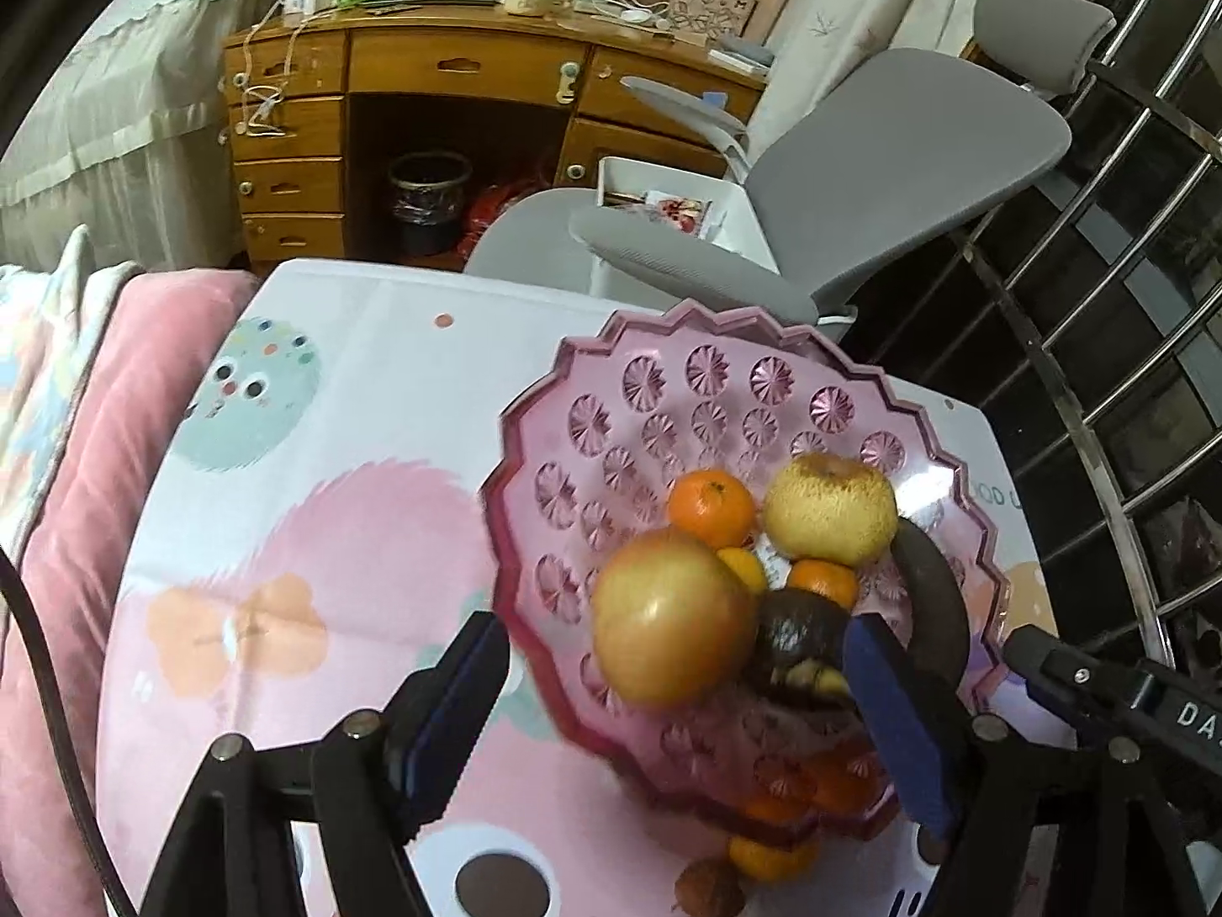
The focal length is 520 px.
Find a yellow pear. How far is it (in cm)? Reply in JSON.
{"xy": [828, 509], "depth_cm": 24.1}
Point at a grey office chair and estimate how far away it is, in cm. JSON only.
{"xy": [883, 143], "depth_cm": 50.3}
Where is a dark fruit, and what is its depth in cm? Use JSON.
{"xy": [795, 631], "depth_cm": 20.7}
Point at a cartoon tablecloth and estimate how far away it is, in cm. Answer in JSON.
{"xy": [293, 555], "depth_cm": 20.4}
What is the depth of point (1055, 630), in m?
0.35
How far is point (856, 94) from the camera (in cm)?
57.6
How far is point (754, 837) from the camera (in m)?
0.15
